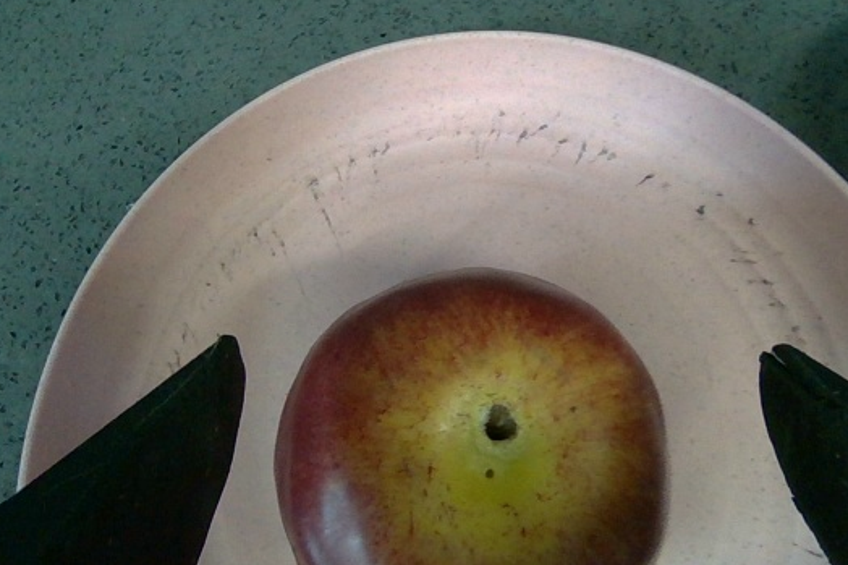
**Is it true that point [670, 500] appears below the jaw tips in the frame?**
Yes.

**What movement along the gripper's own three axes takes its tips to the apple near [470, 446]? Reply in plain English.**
The fingertips will meet the apple near [470, 446] after a gripper-frame move of 0.4 centimetres left, 1.2 centimetres down and 0.6 centimetres back.

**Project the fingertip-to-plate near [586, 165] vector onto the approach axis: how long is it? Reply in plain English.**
The forward offset of the plate near [586, 165] from the gripper's fingertips along the gripper's pointing direction is 10.7 centimetres.

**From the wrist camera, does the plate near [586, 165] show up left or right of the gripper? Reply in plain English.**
Compared with the jaws, the plate near [586, 165] is off to the right.

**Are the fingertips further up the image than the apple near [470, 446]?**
Yes.

